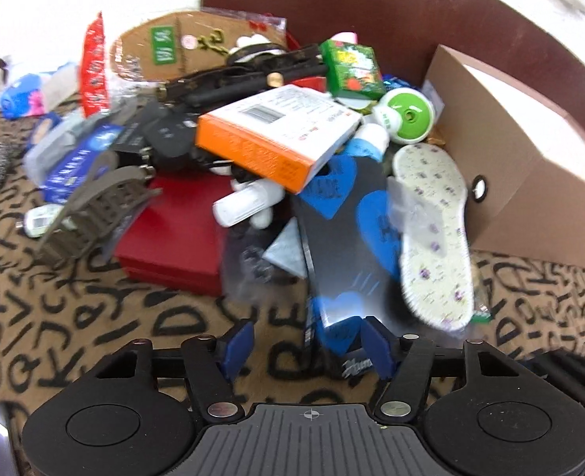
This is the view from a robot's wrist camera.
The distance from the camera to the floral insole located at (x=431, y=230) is 0.196 m.
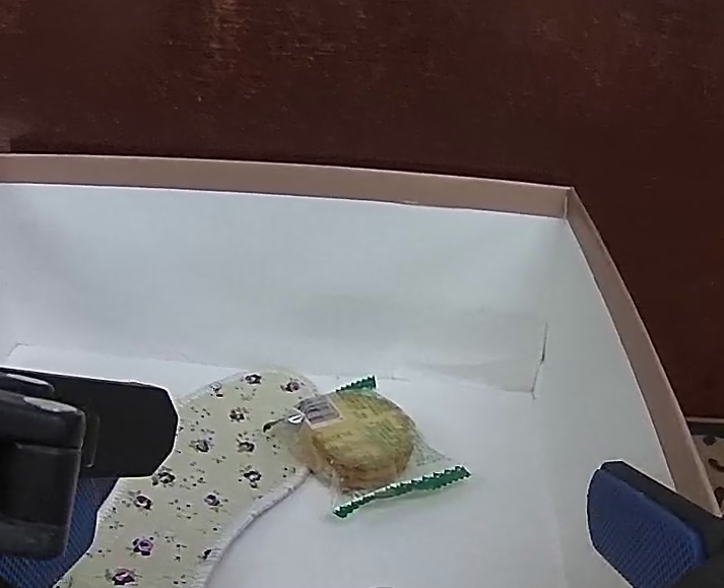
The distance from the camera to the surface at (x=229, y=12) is 0.333 m.
